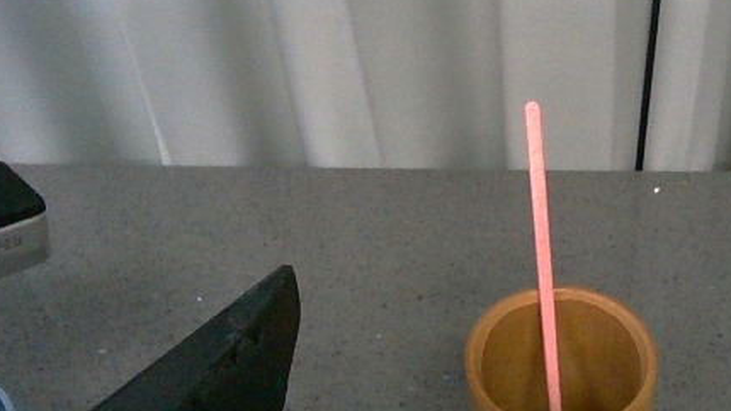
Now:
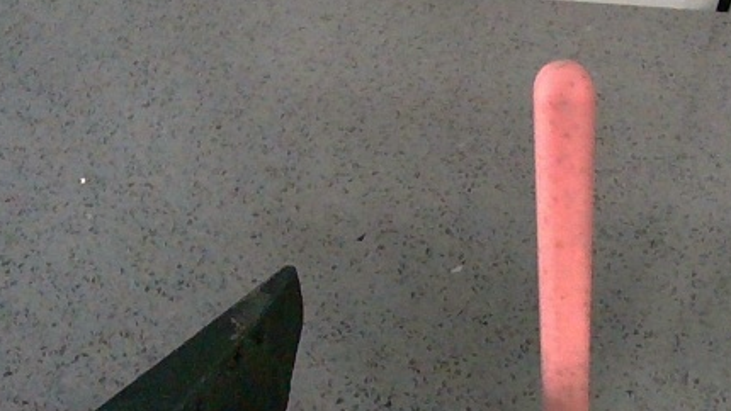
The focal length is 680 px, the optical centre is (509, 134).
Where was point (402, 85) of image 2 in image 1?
[437, 220]
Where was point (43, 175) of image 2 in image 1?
[214, 278]
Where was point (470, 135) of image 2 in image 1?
[482, 243]
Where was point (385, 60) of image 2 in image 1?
[424, 207]
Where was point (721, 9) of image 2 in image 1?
[635, 171]
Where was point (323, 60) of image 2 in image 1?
[385, 208]
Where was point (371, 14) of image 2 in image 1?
[412, 182]
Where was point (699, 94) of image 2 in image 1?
[622, 214]
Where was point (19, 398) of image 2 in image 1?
hidden
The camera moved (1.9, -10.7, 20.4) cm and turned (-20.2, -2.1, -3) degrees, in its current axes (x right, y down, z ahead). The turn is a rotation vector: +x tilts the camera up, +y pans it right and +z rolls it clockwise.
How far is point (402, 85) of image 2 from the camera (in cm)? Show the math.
Match in image 1: (437, 220)
Lens distortion: small
Without the rotation = (437, 220) rotated by (20.2, 2.1, 3) degrees = (463, -26)
Shift in y = -26 - 85 = -111 px
Pixels from centre = -26 - 134 = -160 px
Depth = (focal length * move down - pixels from centre * move ahead) / shift = (680 * (-10.7) - (-160) * 20.4) / (-111) = (-7276 - (-3264)) / (-111) = -4012 / (-111) = 36.1 cm
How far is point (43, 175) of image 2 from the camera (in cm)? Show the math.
Match in image 1: (214, 278)
Lens distortion: small
Without the rotation = (214, 278) rotated by (20.2, 2.1, 3) degrees = (245, 21)
Shift in x = 245 - 43 = 202 px
Pixels from centre = 245 - 509 = -264 px
Depth = (focal length * move right - pixels from centre * move ahead) / shift = (680 * 1.9 - (-264) * 20.4) / 202 = (1292 - (-5385.6)) / 202 = 6677.6 / 202 = 33.1 cm
